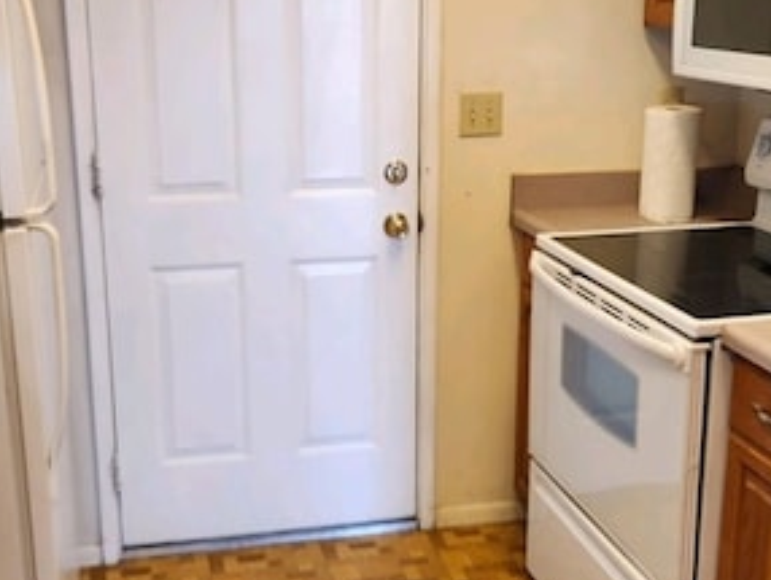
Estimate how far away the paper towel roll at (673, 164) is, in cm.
292.4
